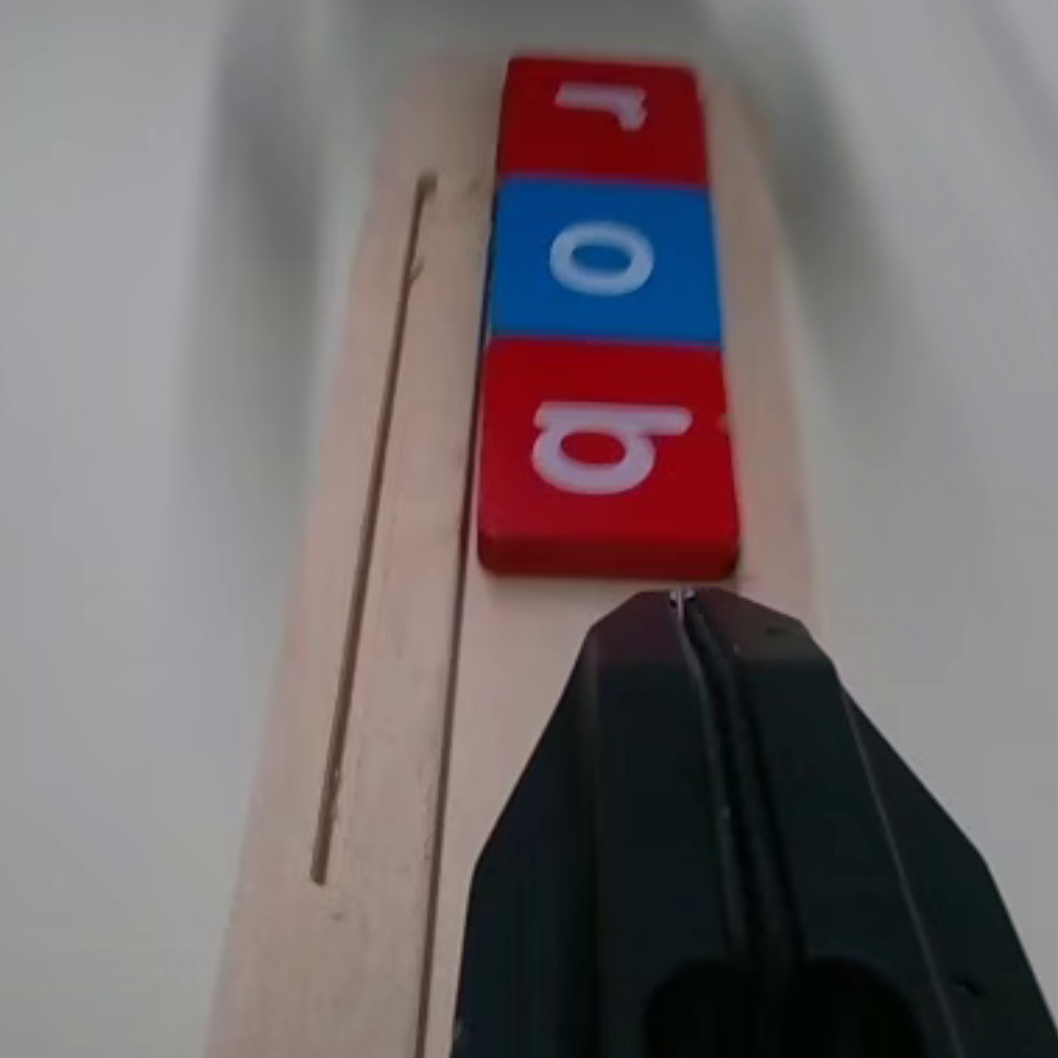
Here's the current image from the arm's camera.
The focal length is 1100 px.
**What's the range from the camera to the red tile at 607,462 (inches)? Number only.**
5.2

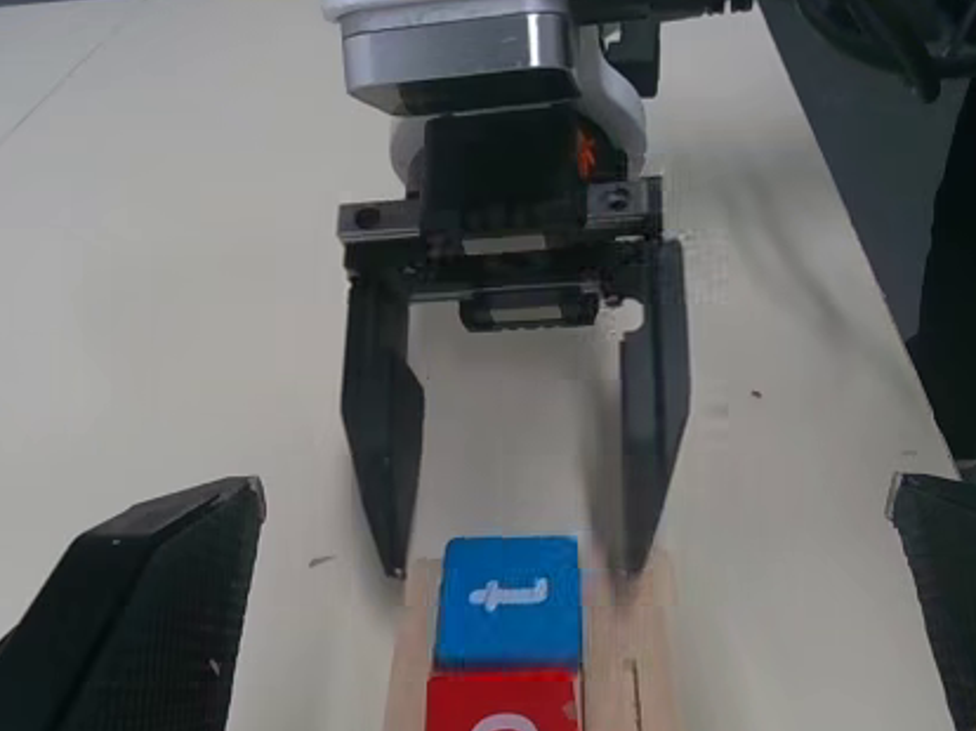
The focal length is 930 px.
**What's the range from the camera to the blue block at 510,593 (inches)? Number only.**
7.9

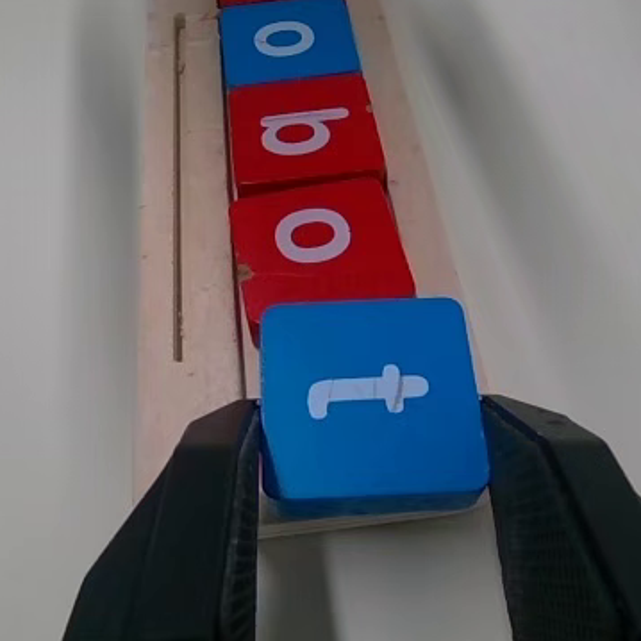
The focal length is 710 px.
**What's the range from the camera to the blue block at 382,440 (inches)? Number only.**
3.7

